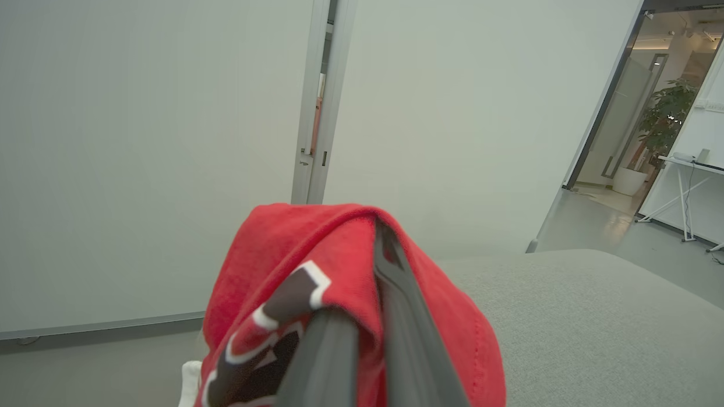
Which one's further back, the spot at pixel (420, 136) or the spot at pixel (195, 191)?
the spot at pixel (420, 136)
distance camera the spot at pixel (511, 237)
around 1120 mm
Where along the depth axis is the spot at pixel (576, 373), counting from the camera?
around 355 mm
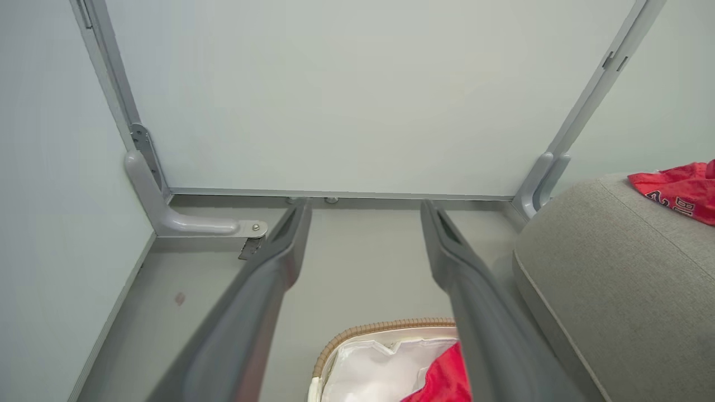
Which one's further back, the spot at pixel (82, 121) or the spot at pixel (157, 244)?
the spot at pixel (157, 244)
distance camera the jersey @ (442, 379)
around 367 mm
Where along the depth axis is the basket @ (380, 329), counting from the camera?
around 388 mm
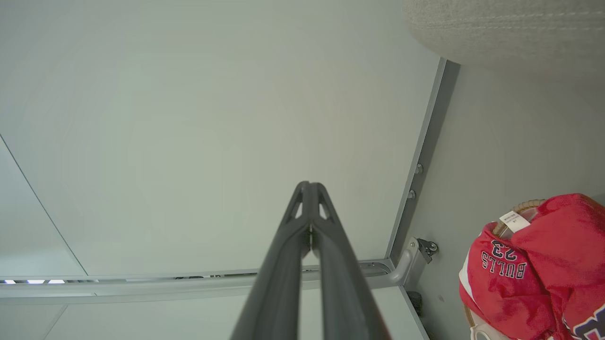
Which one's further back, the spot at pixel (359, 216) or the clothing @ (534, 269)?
the spot at pixel (359, 216)
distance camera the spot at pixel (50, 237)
around 741 mm
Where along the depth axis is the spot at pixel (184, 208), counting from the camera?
around 751 mm
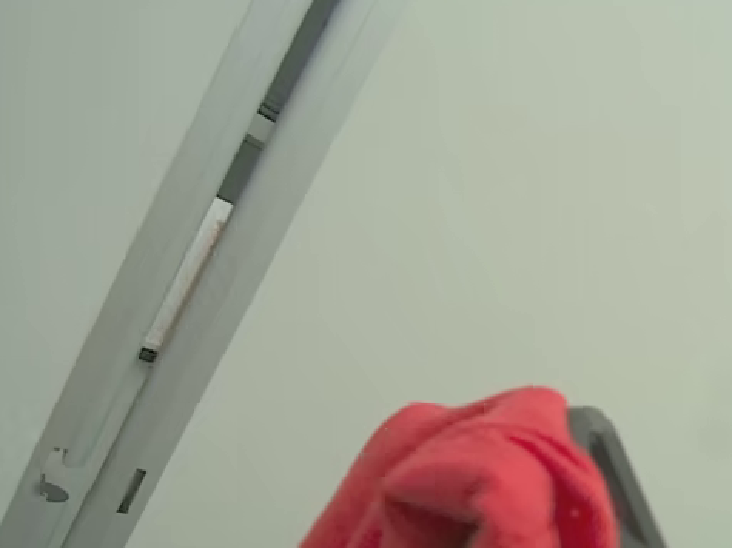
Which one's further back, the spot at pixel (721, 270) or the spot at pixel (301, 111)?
the spot at pixel (721, 270)
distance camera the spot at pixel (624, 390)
around 731 mm
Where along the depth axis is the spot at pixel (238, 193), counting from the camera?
around 565 mm
